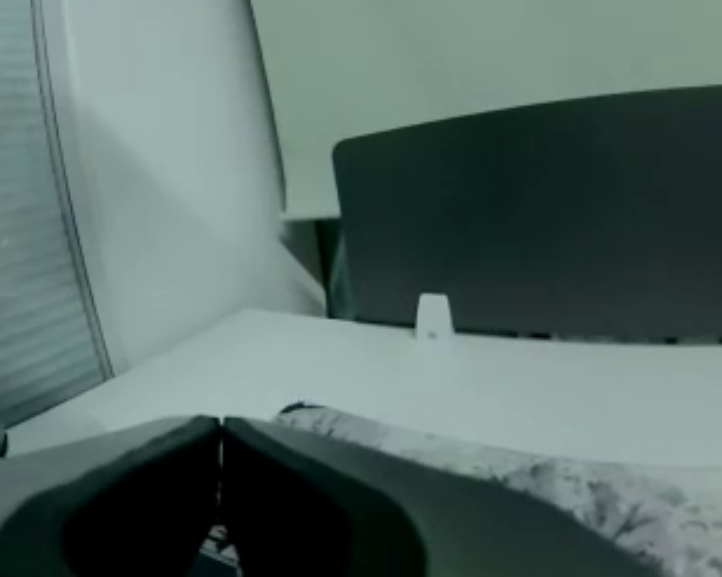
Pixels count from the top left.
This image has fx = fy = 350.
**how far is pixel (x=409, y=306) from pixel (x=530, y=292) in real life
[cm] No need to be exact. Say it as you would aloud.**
Fourteen centimetres

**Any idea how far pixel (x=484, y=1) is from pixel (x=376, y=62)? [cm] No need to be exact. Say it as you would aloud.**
Twenty centimetres

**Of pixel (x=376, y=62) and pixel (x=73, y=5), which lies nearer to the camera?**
Pixel (x=73, y=5)

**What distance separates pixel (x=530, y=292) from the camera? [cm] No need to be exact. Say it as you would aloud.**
Forty-one centimetres

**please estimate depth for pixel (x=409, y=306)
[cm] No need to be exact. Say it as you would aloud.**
Forty-eight centimetres

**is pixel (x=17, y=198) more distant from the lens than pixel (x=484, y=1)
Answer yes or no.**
No

